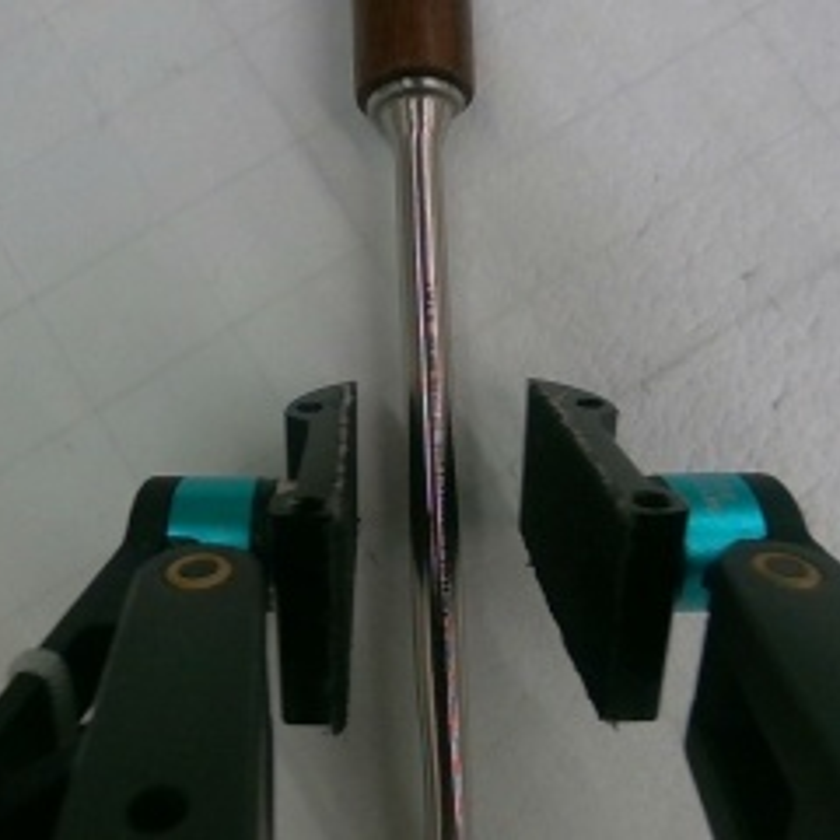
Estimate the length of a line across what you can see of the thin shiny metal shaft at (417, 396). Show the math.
Real span: about 8.4 cm
Opposite edges: (416, 82), (419, 694)
Span in pixels = sqrt((419 - 416)^2 + (694 - 82)^2) = 612 px
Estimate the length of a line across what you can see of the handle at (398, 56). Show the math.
Real span: about 1.6 cm
Opposite edges: (355, 56), (470, 56)
Span in pixels = 470 - 355 = 115 px
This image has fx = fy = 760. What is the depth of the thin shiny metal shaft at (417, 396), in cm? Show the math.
Depth = focal length * real span / span in pixels = 760 * 8.4 / 612 = 10.4 cm
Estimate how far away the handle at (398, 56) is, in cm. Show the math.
Depth = focal length * real span / span in pixels = 760 * 1.6 / 115 = 10.6 cm
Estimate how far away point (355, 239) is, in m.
0.12
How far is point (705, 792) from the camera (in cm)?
6.9
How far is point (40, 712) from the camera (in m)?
0.06
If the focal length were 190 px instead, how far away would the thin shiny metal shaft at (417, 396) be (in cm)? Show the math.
Depth = focal length * real span / span in pixels = 190 * 8.4 / 612 = 2.6 cm
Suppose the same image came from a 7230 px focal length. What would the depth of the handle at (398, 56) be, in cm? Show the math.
Depth = focal length * real span / span in pixels = 7230 * 1.6 / 115 = 100.6 cm
